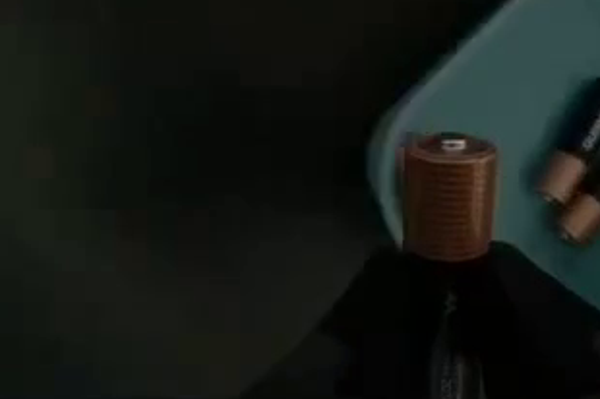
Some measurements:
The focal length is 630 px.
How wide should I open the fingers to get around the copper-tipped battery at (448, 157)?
Roughly 1.4 cm.

